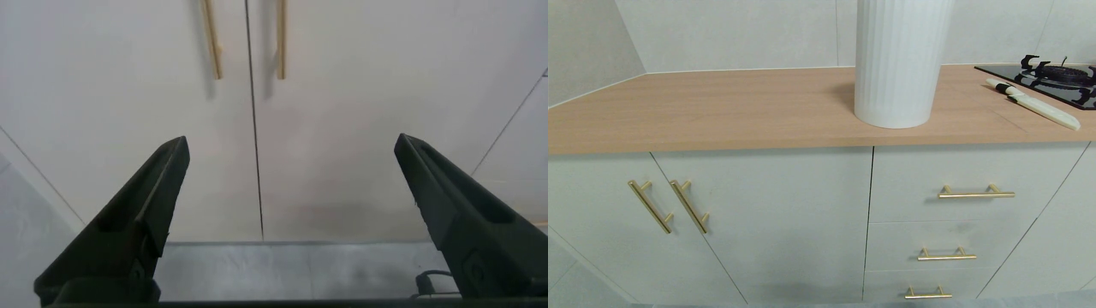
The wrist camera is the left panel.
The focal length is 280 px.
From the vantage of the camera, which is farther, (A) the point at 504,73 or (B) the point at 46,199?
(B) the point at 46,199

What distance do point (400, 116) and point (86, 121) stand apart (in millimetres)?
479

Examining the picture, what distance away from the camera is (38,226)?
0.542 meters

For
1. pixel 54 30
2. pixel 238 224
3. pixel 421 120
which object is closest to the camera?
pixel 54 30

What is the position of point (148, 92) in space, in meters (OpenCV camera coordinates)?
(-0.174, -0.086, 0.377)

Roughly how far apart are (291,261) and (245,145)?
18.74 inches

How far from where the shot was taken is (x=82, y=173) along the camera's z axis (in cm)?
48.4

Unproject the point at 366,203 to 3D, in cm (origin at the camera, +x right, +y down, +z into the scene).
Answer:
(19.7, 10.5, 59.5)

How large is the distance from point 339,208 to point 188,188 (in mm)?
322

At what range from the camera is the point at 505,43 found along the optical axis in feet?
1.150

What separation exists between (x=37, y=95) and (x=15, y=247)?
314mm

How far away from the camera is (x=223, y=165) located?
488 mm

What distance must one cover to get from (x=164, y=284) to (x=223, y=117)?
583mm

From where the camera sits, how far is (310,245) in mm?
827

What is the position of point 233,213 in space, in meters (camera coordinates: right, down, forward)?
(-0.091, 0.126, 0.600)

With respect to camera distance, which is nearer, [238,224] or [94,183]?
[94,183]

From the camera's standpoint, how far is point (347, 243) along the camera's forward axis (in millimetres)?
831

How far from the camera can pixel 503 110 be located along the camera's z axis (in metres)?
0.428

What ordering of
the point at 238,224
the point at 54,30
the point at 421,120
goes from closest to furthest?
the point at 54,30
the point at 421,120
the point at 238,224

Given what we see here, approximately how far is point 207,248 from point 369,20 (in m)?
0.731

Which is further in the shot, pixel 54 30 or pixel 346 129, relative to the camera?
pixel 346 129

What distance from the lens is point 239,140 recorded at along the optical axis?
1.466 ft

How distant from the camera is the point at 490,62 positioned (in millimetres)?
368
